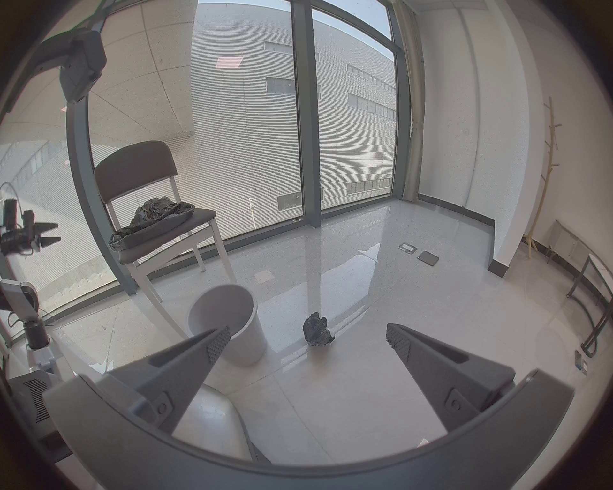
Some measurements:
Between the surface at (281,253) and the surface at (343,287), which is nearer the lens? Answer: surface at (343,287)
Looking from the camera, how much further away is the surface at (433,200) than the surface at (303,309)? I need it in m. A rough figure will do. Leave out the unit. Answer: 1.2
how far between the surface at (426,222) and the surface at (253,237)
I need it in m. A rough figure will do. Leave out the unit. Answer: 1.6
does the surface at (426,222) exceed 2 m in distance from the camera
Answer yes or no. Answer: no
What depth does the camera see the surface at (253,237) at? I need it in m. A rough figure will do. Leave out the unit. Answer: 1.2
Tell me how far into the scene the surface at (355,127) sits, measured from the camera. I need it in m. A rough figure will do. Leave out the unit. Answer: 1.4
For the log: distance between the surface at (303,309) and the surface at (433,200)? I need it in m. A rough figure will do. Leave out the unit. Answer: 2.3
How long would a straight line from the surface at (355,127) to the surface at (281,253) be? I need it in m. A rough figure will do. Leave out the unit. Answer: 1.4
